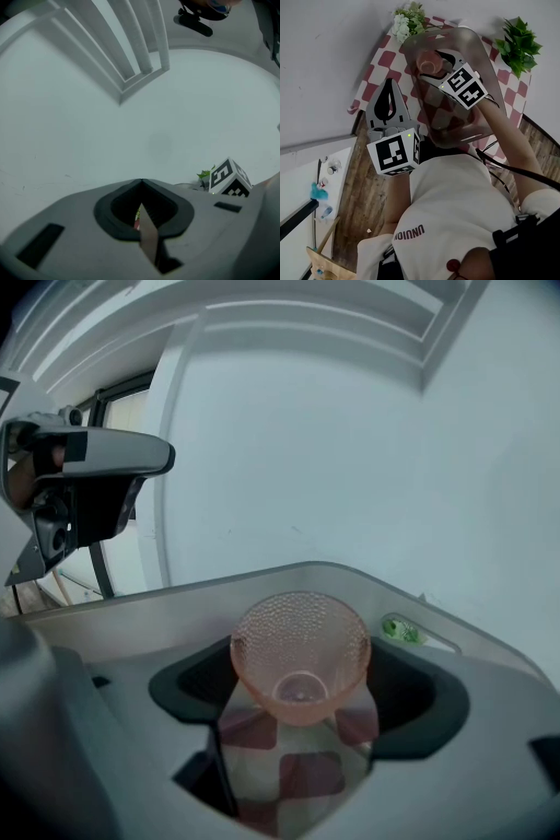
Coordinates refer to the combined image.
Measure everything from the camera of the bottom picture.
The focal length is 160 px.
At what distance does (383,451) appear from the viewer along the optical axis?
1.408ft

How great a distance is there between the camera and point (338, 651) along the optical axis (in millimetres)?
94

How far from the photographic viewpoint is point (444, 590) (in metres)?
0.306

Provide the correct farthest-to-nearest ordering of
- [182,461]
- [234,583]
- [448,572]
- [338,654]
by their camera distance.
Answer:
[182,461] > [448,572] > [234,583] > [338,654]

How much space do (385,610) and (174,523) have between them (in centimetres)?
70.7

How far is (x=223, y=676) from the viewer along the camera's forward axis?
7.2cm

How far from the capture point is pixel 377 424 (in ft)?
1.302

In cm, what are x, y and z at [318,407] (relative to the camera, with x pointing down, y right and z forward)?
(-49.0, 11.1, 40.1)

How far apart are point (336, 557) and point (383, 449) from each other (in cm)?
42.3

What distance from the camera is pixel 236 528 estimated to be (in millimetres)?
579

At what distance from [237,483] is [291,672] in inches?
21.70

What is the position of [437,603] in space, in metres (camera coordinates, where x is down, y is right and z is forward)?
(0.125, 0.420, 0.320)

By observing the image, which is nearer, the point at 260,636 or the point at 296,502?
the point at 260,636

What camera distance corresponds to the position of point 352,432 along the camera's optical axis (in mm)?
420

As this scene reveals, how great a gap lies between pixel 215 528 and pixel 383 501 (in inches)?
23.97

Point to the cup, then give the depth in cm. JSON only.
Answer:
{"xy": [301, 646], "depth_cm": 10.4}

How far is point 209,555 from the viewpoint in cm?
62.8

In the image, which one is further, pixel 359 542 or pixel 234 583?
pixel 359 542
